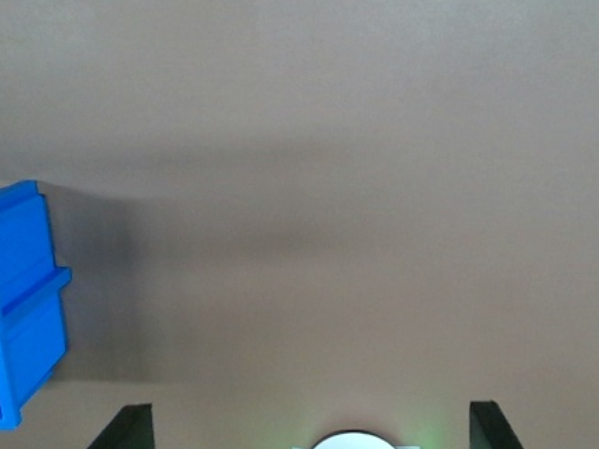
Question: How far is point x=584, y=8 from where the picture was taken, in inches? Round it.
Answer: 22 inches.

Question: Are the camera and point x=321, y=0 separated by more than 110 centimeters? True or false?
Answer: False.

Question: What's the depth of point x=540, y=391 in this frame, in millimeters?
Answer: 701 millimeters.

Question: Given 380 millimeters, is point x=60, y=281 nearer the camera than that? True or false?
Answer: False.

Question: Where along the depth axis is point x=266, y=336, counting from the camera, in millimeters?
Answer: 724 millimeters.

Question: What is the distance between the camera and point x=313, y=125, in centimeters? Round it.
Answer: 63 centimeters.

